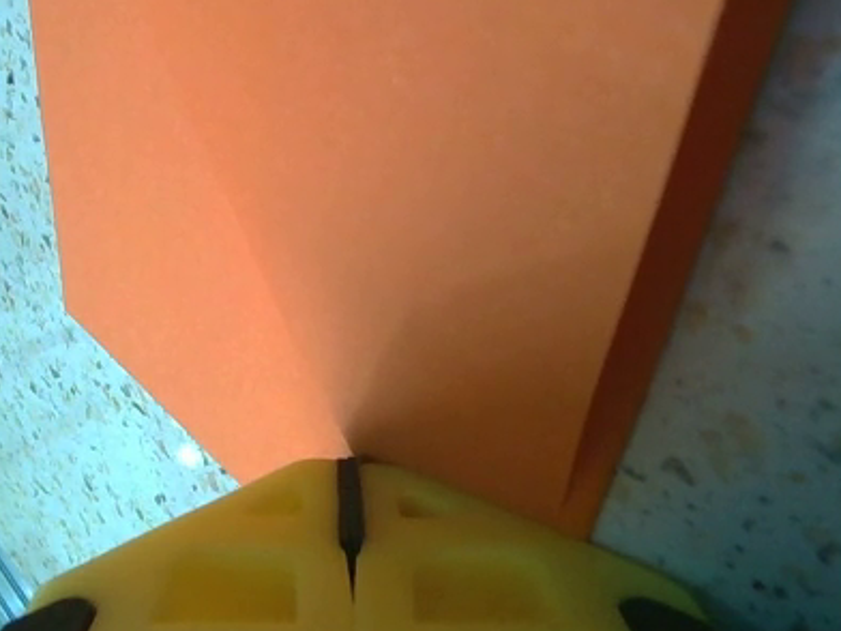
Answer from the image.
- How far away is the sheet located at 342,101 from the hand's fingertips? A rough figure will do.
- The gap is 5 centimetres.
